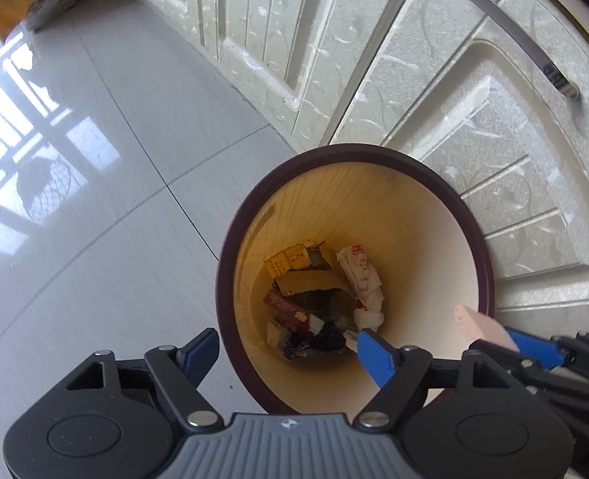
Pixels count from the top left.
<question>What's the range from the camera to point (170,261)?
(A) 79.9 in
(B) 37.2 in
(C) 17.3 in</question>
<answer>C</answer>
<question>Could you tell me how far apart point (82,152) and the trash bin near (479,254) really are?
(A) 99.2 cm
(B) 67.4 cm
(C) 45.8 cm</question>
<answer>B</answer>
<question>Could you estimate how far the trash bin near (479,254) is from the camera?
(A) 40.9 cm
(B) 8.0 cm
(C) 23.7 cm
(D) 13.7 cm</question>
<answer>C</answer>
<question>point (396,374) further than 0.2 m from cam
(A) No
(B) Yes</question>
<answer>A</answer>
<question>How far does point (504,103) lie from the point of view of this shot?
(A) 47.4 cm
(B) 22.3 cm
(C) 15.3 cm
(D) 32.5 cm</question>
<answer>C</answer>
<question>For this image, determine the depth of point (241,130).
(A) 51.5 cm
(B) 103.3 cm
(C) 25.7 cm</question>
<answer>A</answer>
